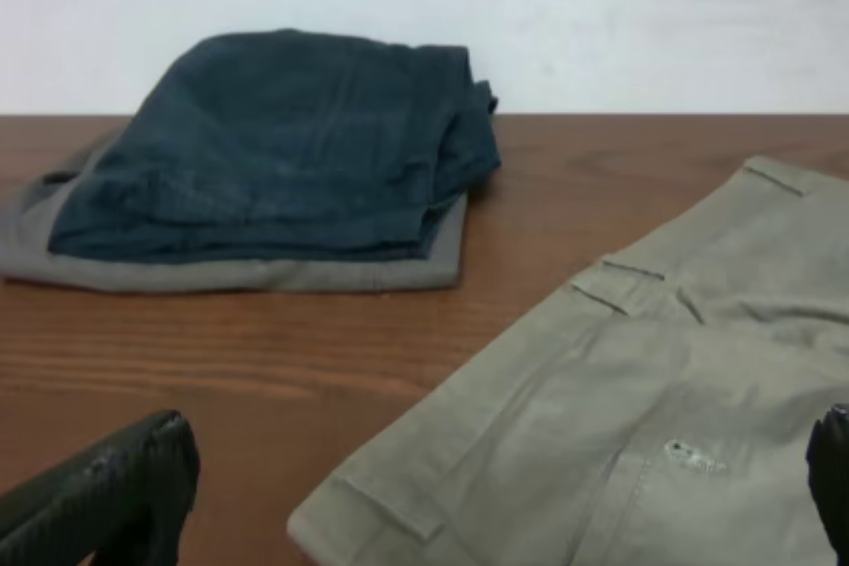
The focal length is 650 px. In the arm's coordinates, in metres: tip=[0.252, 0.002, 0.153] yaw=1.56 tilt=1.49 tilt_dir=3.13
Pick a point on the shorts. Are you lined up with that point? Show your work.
Shorts: pixel (805, 370)
Where the gripper would land if lowered vertically: below the image
Gap right in the image ≈ 0.148 m
Gap up in the image ≈ 0.166 m
Image right, in the arm's axes = (cos(yaw), sin(yaw)) = (cos(1.56), sin(1.56)) = (0.011, 1.000)
Image up, in the arm's axes = (-sin(yaw), cos(yaw)) = (-1.000, 0.011)
Move = gap right * image right + gap up * image up = 0.148 * (0.011, 1.000) + 0.166 * (-1.000, 0.011) = (-0.164, 0.150) m
New position = tip + move = (0.252, 0.002) + (-0.164, 0.150) = (0.088, 0.152) m
Distance to move = sqrt((-0.164)^2 + 0.150^2) = 0.222 m
Lined up (within 0.02 m)? 0.222 >= 0.02, so no
